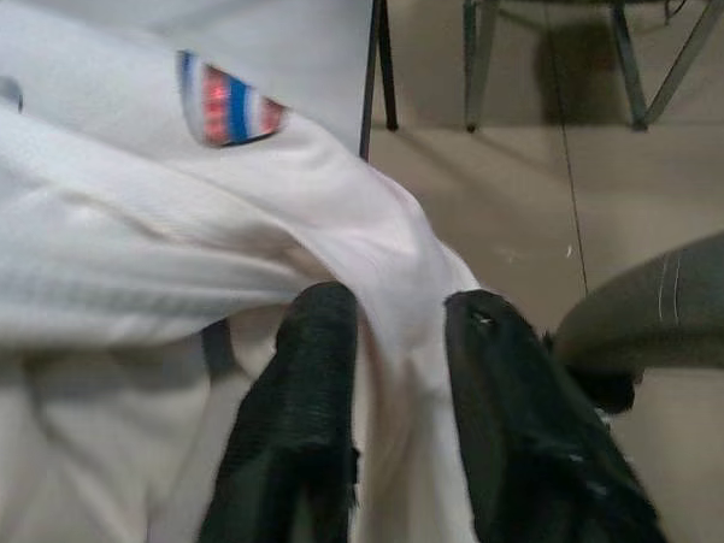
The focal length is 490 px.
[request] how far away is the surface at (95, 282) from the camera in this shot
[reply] about 93 mm
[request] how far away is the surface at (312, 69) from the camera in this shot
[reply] about 210 mm
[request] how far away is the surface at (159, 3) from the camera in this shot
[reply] about 242 mm
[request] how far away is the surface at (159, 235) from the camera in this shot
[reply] about 102 mm
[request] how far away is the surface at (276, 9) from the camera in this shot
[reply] about 230 mm
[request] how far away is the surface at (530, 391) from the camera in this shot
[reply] about 69 mm
